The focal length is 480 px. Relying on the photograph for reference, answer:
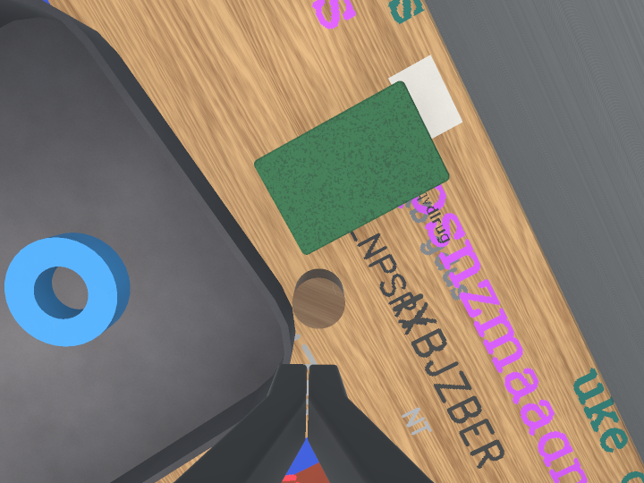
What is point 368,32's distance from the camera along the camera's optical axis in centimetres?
27.6

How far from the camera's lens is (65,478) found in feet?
1.055

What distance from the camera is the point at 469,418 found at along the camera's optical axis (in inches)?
12.45

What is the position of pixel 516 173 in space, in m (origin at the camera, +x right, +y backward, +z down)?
(0.377, -0.925, -0.131)

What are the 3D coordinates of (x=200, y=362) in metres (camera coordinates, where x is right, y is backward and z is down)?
(-0.078, -0.307, 0.078)

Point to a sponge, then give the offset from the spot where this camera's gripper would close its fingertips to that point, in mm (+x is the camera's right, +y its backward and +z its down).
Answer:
(352, 168), offset (21, -89, -88)

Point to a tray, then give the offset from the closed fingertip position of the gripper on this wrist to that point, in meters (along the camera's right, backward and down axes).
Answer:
(173, 258), offset (-0.087, -0.133, -0.039)

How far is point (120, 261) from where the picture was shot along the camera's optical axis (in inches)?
11.55

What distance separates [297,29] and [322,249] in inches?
5.13

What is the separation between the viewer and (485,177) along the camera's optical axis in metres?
0.290

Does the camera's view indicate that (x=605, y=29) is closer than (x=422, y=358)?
No

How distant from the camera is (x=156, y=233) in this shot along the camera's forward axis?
0.293 m

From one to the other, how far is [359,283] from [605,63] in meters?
0.415

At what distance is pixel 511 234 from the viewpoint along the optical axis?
11.63 inches

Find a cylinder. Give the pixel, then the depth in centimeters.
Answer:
[318,299], 27.8 centimeters

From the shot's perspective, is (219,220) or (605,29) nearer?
(219,220)

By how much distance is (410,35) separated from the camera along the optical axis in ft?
0.906

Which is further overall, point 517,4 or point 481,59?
point 481,59

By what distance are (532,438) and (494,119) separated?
0.702 meters

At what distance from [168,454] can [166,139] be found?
195mm
